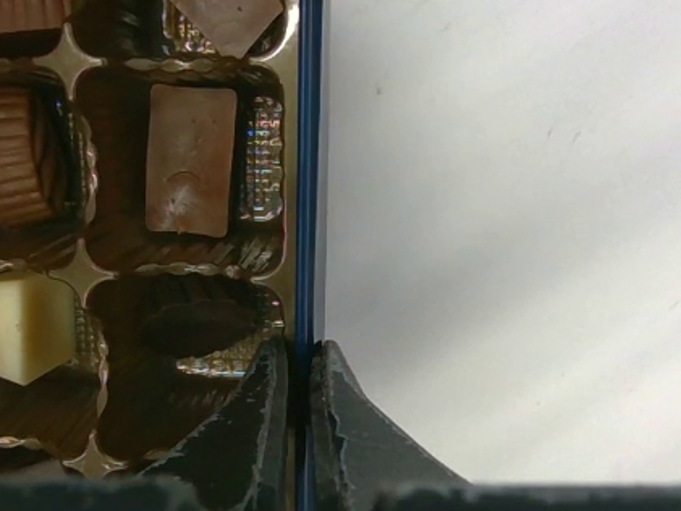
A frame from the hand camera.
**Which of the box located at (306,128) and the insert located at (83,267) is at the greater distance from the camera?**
the insert

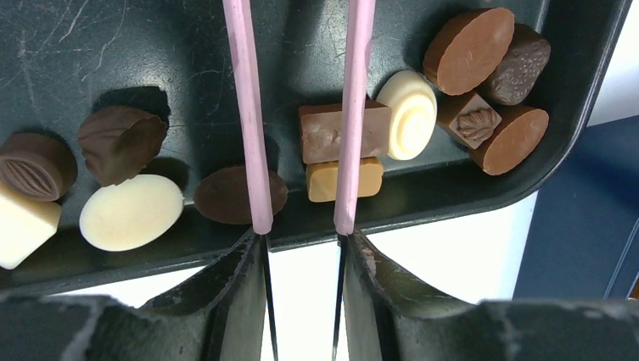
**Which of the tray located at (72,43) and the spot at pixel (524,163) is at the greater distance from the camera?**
the spot at pixel (524,163)

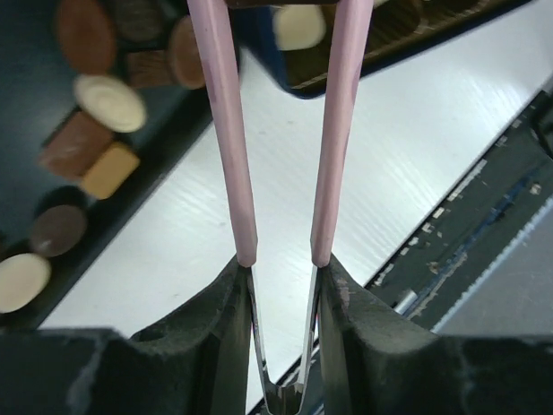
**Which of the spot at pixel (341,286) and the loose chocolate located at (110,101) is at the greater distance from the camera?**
the loose chocolate located at (110,101)

